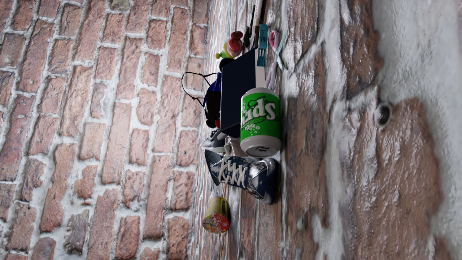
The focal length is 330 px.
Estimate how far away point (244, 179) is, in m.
0.735
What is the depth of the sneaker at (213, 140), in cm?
146.9
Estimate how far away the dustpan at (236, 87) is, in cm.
101.7
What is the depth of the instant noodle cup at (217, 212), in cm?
124.5
